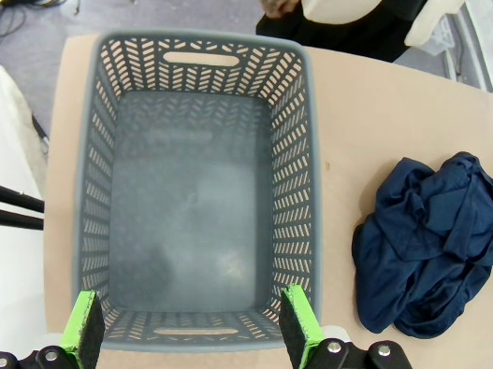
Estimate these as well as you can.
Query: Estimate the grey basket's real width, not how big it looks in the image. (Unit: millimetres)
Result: 223
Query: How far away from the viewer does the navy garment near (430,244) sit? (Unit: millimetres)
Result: 408
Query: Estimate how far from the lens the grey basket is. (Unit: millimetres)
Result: 415
